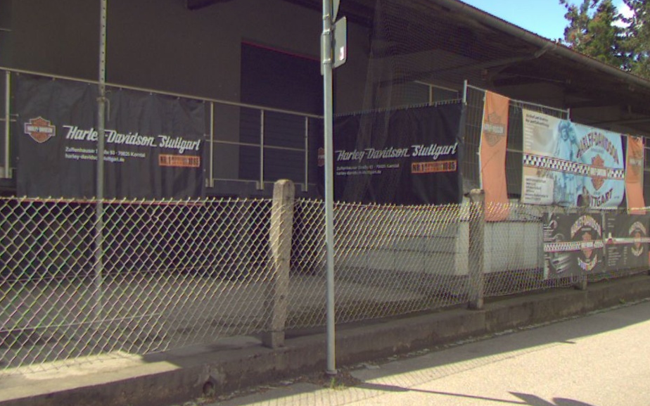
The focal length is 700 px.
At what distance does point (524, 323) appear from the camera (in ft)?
27.8

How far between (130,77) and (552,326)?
6723mm

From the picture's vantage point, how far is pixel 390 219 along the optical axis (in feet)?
34.4

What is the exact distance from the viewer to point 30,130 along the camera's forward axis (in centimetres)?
745

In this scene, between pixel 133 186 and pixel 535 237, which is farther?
pixel 535 237

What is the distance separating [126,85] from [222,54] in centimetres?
210

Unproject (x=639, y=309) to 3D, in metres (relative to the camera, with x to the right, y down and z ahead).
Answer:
(4.19, 1.39, 10.23)

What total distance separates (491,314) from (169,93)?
4709mm

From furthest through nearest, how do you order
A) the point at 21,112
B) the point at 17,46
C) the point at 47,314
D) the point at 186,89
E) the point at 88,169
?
the point at 186,89 → the point at 17,46 → the point at 88,169 → the point at 21,112 → the point at 47,314

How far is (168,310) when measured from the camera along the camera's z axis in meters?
7.37

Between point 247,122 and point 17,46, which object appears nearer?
point 17,46

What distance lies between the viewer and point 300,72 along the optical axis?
13.9 metres

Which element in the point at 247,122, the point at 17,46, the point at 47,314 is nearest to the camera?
the point at 47,314

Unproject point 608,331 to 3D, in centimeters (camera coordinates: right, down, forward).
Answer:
(308, 137, 829)

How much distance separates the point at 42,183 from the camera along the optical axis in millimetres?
7579

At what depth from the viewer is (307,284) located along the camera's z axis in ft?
32.7

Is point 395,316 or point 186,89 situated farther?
point 186,89

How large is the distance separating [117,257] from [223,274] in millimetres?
1629

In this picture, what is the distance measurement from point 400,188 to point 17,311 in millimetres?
5615

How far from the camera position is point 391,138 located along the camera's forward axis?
34.3ft

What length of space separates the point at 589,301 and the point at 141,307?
19.9 ft

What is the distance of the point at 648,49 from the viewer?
81.1 metres

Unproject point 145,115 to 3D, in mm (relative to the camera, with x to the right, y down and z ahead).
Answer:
(-2289, -1072, 8675)
